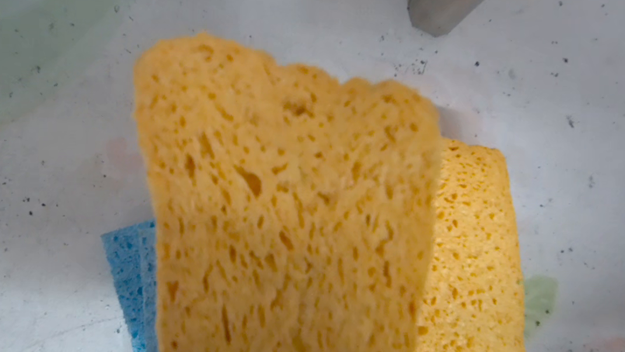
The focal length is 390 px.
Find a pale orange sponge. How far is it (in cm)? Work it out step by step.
Pixel: (286, 234)
Edge pixels: (157, 302), (419, 302)
Size in pixels = 419 − 157 = 262 px
Real size ≈ 4.8 cm
Distance = focal length × real size / size in pixels = 390 × 4.8 / 262 = 7.1 cm
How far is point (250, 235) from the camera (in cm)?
7.0
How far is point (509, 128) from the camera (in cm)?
20.0
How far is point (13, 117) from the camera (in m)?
0.164
